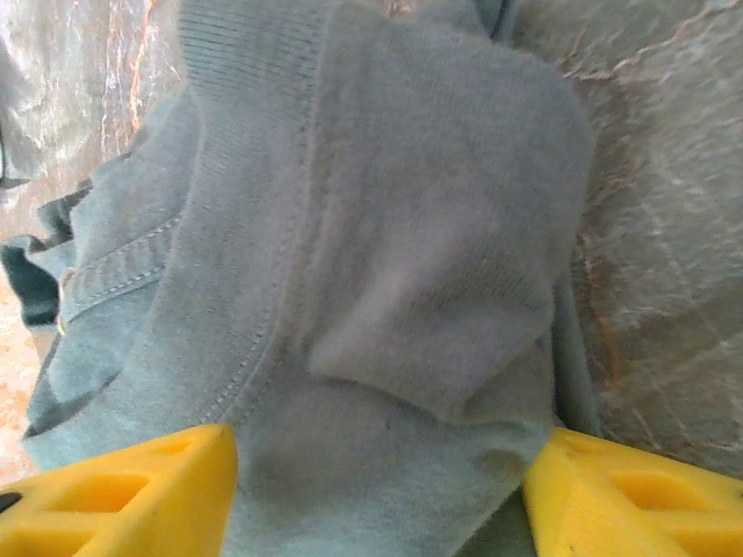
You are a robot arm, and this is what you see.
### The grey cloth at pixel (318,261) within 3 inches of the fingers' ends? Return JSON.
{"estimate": true}

